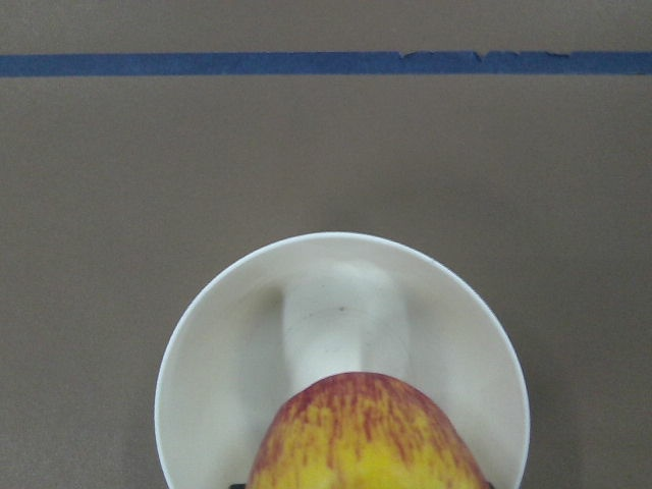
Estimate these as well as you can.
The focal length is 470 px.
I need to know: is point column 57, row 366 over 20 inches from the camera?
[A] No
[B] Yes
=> [A]
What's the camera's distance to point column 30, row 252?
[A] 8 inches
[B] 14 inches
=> [A]
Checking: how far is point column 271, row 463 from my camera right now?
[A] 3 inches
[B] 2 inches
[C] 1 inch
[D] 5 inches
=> [D]
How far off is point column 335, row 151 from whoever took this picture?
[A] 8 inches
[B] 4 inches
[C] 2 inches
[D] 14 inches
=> [A]
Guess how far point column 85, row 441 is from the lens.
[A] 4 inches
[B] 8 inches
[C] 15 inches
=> [B]
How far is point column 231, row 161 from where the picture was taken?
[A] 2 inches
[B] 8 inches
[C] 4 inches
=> [B]
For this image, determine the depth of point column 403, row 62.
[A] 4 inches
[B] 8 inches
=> [B]
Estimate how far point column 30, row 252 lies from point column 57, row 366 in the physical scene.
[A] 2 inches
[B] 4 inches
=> [A]
